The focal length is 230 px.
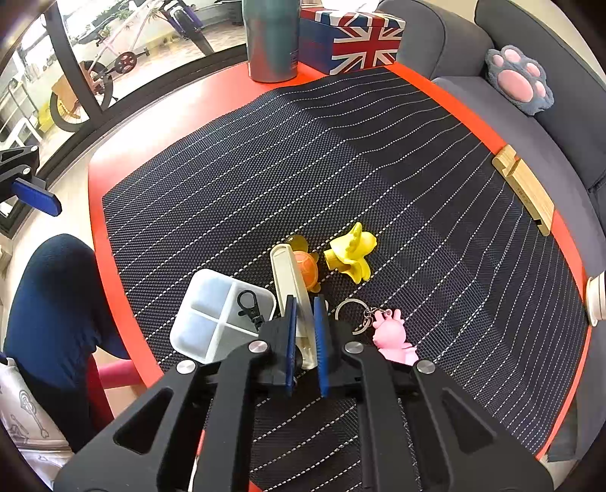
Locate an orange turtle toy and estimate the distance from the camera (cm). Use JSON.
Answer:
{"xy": [309, 265], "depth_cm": 14.6}

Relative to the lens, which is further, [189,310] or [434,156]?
[434,156]

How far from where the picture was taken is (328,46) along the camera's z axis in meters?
0.218

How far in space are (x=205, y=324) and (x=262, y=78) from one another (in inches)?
11.19

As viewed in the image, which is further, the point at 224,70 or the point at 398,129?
the point at 224,70

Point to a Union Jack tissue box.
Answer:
[352,34]

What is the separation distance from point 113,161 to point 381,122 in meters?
0.313

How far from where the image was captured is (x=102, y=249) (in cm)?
15.5

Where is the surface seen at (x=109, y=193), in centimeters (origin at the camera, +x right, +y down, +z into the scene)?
(-20.3, -5.5, 17.8)

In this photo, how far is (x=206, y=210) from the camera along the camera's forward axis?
0.172m

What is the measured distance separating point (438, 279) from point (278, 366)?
0.138 meters

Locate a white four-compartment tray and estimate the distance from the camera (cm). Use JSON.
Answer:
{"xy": [212, 314], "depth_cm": 13.3}

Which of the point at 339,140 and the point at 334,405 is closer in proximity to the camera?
the point at 334,405

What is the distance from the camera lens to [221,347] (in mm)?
126

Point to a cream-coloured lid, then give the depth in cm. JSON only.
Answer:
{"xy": [290, 280], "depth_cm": 13.1}

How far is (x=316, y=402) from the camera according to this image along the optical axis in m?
0.124

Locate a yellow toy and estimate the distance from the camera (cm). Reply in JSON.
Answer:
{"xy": [350, 251], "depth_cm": 13.9}

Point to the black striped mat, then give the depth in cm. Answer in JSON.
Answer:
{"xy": [341, 151], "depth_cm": 19.3}

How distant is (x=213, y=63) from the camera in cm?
101.3

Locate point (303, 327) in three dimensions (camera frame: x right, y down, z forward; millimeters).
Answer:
(1, 45, 121)

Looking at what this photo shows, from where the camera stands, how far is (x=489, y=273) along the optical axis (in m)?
0.159

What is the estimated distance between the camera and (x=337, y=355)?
3.05 inches

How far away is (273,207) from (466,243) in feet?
0.547
